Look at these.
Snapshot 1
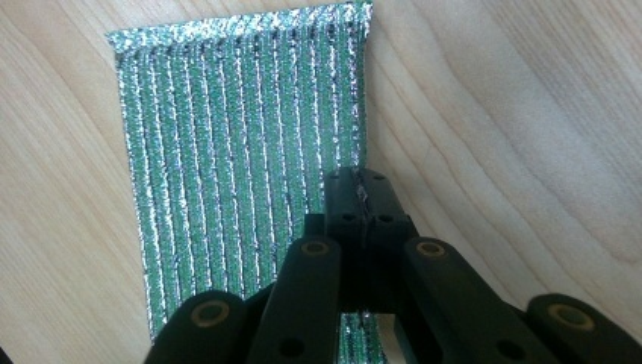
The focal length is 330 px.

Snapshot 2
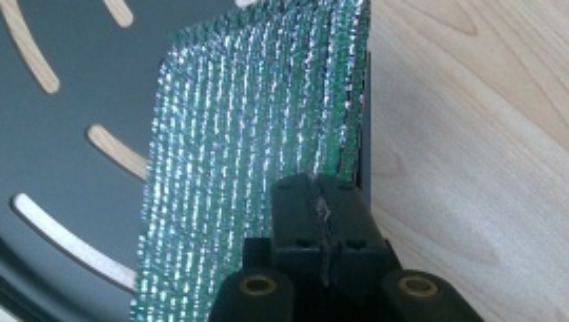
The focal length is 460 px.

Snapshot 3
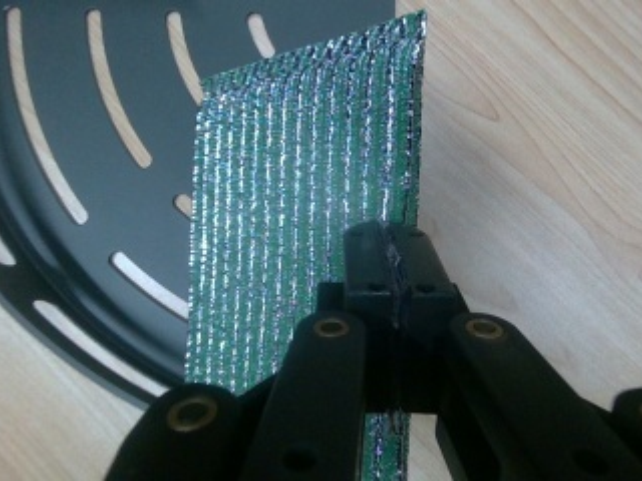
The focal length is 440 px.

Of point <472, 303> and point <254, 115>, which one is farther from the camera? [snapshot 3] point <472, 303>
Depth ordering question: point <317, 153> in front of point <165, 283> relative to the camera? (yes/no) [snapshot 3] Yes.
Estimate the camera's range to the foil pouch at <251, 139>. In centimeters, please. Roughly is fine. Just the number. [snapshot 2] 14
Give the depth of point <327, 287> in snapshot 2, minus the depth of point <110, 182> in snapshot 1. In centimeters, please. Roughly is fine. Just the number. -6
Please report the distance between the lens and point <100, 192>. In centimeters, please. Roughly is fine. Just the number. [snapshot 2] 18
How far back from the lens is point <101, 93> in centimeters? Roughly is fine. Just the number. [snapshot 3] 22
